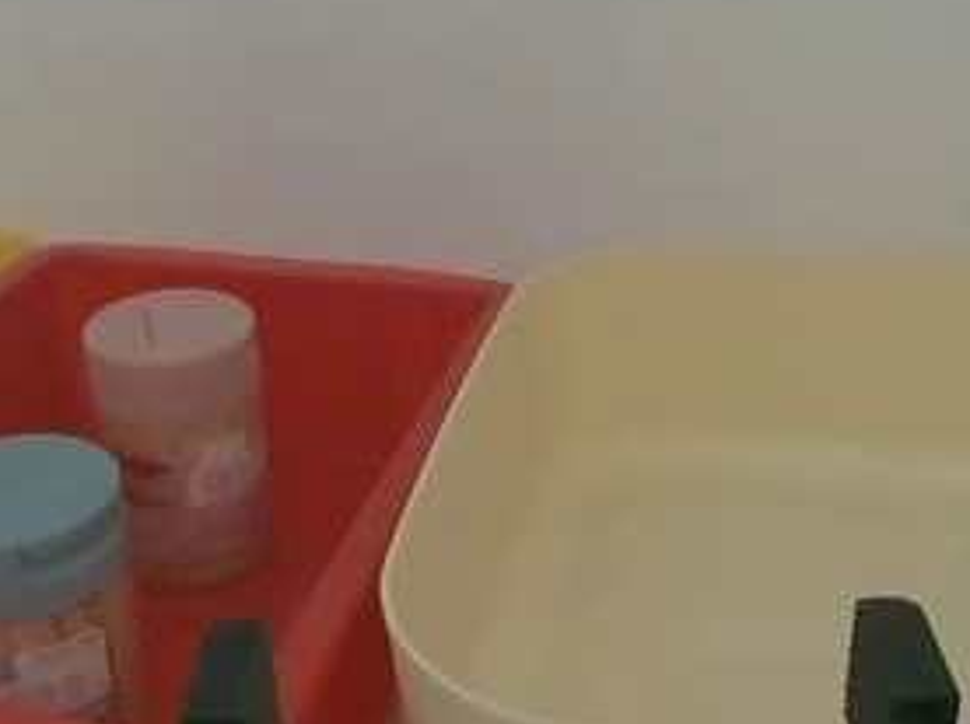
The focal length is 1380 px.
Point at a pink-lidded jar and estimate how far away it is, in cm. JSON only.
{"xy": [173, 372], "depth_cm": 37.8}
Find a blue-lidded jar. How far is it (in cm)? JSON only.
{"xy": [12, 522], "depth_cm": 30.2}
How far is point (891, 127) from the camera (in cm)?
48.0
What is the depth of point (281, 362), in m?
0.473
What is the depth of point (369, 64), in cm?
51.0
